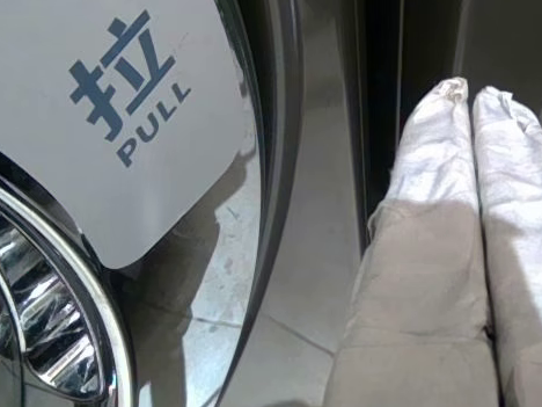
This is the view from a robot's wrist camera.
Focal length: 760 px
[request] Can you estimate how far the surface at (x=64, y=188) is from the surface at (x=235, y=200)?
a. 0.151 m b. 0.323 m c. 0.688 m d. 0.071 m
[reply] d.
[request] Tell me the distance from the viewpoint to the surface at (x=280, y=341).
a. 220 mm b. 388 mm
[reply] b.
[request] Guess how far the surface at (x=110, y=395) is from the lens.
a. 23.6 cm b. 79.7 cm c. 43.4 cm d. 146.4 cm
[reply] a.
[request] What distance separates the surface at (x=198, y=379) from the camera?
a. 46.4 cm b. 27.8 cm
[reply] b.
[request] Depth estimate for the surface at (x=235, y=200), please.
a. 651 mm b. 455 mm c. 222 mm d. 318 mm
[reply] c.
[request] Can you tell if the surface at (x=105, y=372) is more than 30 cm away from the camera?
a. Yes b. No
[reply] b.
